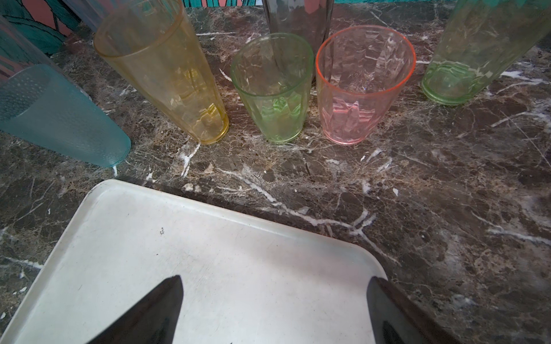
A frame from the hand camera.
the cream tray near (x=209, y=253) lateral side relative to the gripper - left
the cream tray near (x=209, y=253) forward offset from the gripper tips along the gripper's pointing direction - 0.100 m
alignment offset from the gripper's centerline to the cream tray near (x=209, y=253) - left: 0.071 m, then down: 0.084 m
